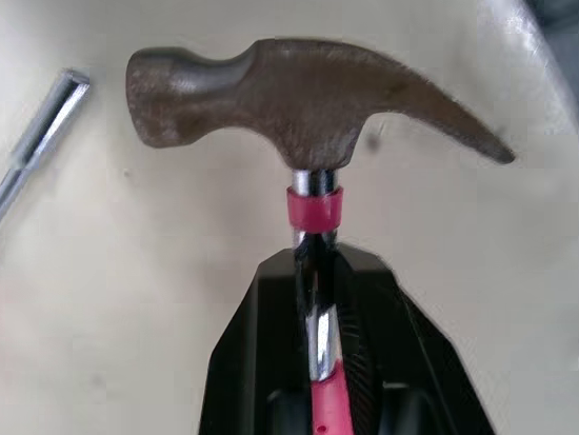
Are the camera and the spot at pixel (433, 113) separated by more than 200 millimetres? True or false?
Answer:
false
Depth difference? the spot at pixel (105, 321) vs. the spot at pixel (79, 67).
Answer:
Roughly 22 millimetres.
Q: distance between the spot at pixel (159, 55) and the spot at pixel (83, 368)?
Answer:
Somewhere around 112 millimetres.
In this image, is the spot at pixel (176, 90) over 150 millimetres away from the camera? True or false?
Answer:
false
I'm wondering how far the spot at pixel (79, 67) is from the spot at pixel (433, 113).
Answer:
Close to 95 millimetres.
